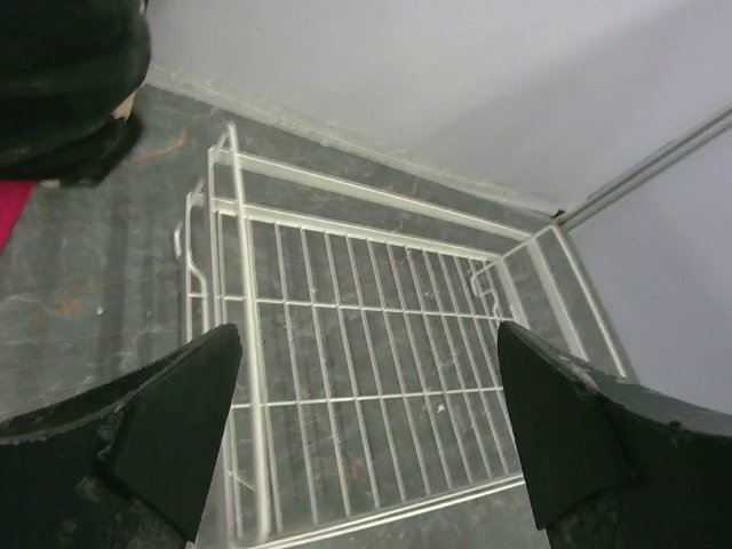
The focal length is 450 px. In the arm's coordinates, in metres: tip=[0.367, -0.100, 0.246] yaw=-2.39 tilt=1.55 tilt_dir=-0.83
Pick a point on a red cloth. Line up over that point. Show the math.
Red cloth: pixel (14, 191)
Where the gripper would land: (252, 422)
Gap right in the picture: about -0.168 m
Gap up in the picture: about 0.172 m
Picture right, in the arm's axes = (cos(yaw), sin(yaw)) = (cos(-2.39), sin(-2.39)) = (-0.731, -0.683)
Picture up, in the arm's axes = (-sin(yaw), cos(yaw)) = (0.683, -0.731)
Move = gap right * picture right + gap up * picture up = -0.168 * (-0.731, -0.683) + 0.172 * (0.683, -0.731) = (0.240, -0.011) m
New position = tip + move = (0.367, -0.100) + (0.240, -0.011) = (0.607, -0.111) m
Distance to move = sqrt(0.240^2 + (-0.011)^2) = 0.240 m
Lined up to begin with (within 0.02 m)? 0.240 >= 0.02, so no
